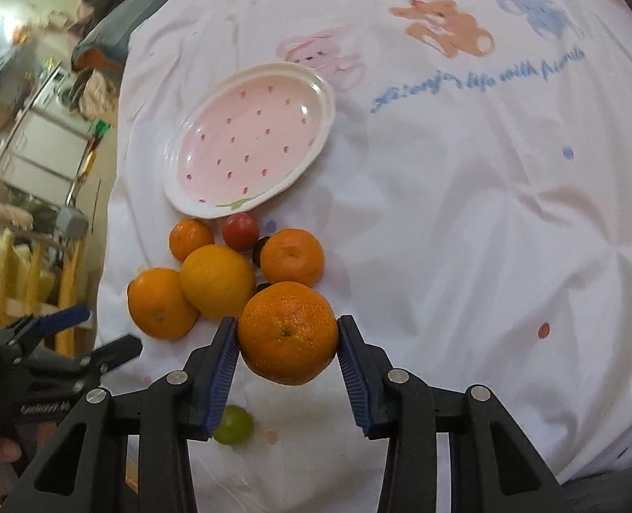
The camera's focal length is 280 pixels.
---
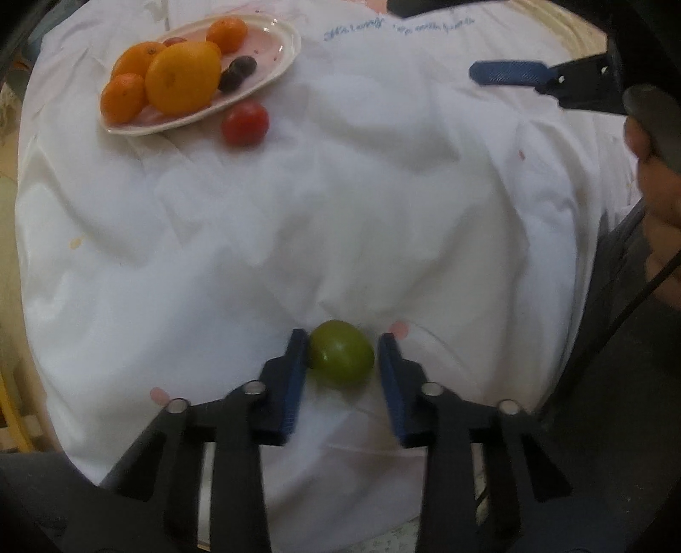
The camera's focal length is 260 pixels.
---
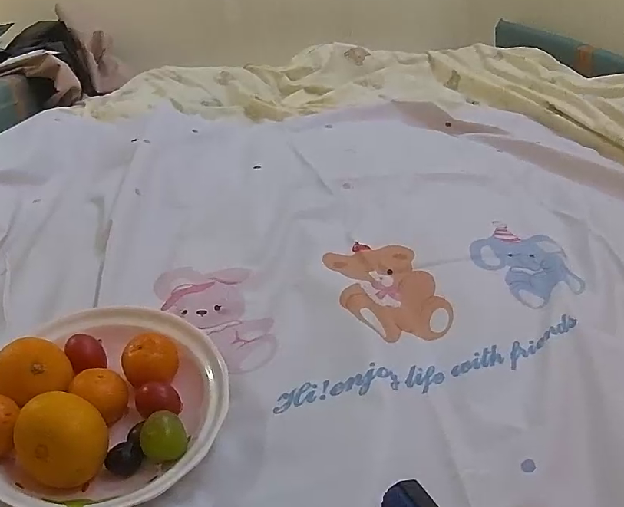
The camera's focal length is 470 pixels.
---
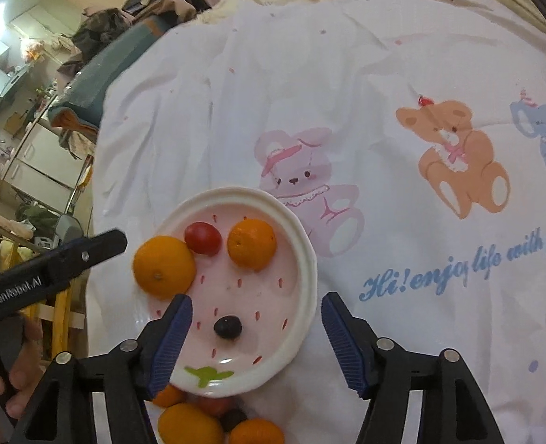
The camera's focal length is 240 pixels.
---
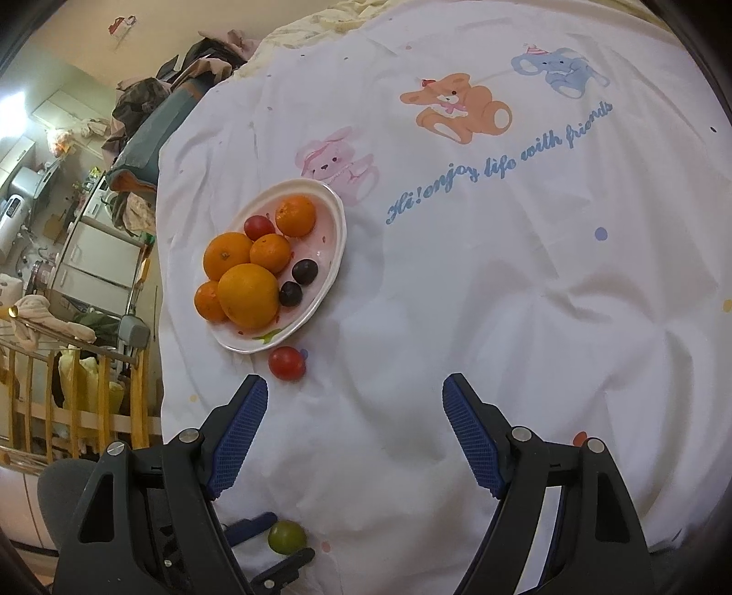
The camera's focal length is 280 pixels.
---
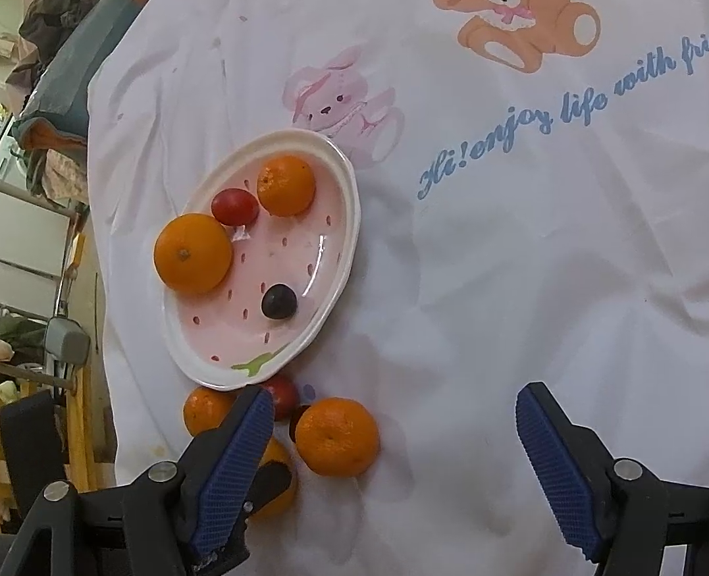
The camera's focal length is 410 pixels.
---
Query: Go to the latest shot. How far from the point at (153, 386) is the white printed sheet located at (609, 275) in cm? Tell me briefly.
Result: Around 33.9 centimetres, point to point.
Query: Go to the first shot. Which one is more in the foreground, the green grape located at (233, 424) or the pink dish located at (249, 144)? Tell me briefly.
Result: Should be the green grape.
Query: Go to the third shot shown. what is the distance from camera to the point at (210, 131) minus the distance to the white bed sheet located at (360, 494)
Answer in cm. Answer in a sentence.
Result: The point at (210, 131) is 53.6 centimetres farther back.
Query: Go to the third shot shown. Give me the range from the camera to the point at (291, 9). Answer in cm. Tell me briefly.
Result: Looks like 157.1 centimetres.
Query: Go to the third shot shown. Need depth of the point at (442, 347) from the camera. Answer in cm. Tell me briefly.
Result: Maybe 36.4 centimetres.
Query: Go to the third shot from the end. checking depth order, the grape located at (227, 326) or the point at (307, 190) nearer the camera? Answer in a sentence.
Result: The grape located at (227, 326) sits closer.
